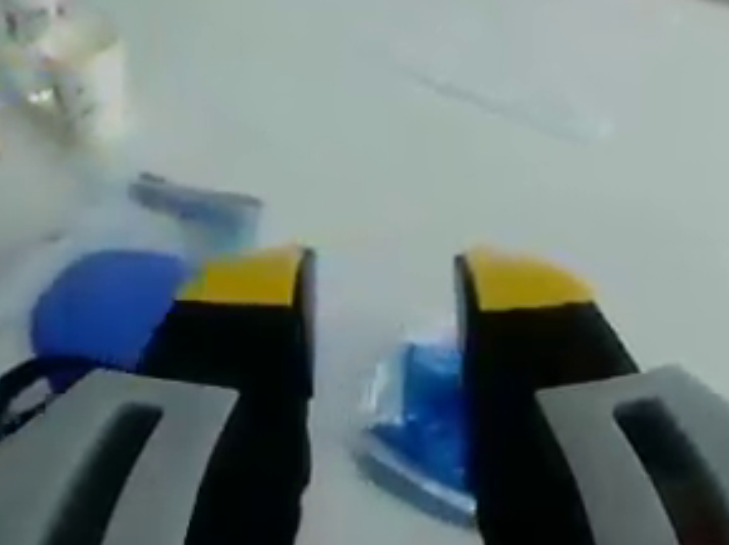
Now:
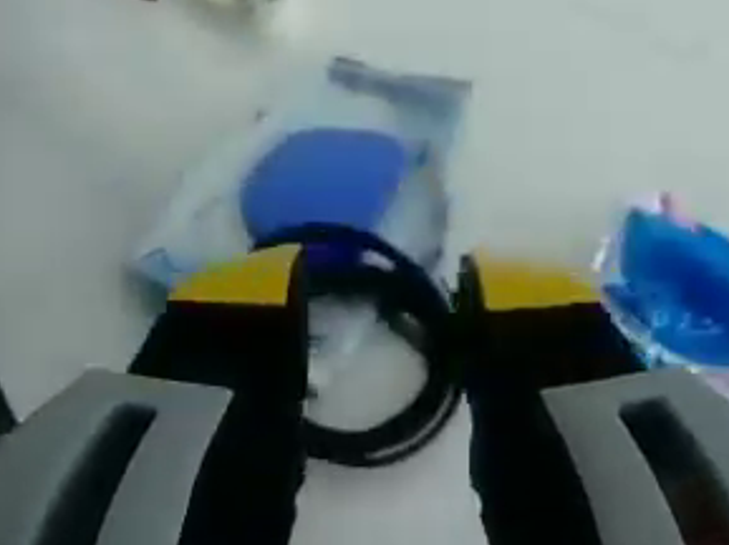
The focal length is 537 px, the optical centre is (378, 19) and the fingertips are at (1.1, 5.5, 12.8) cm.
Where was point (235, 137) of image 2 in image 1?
[31, 259]
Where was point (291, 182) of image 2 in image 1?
[76, 306]
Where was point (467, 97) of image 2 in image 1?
[258, 213]
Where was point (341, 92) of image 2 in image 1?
[138, 210]
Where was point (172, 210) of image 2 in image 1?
out of view
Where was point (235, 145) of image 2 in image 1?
[30, 267]
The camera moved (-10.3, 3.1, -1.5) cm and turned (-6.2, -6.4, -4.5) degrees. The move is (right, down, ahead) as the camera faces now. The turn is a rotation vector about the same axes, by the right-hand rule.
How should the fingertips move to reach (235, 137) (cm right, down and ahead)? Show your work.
Match in image 1: (31, 259)
Lens distortion: too large to triangulate
Depth by eye ≈ 29.4 cm
Right of the camera ≈ -8.2 cm
Down from the camera ≈ 6.7 cm
Offset = (right, down, depth) − fingertips = (-8.2, 6.7, 29.4) − (1.1, 5.5, 12.8) = (-9.3, 1.2, 16.6) cm
Would closing now pinch that exact spot? no
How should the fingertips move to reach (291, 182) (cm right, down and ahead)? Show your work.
Match in image 1: (76, 306)
Lens distortion: too large to triangulate
Depth by eye ≈ 27.4 cm
Right of the camera ≈ -4.7 cm
Down from the camera ≈ 8.7 cm
Offset = (right, down, depth) − fingertips = (-4.7, 8.7, 27.4) − (1.1, 5.5, 12.8) = (-5.8, 3.2, 14.6) cm
Would closing now pinch that exact spot? no
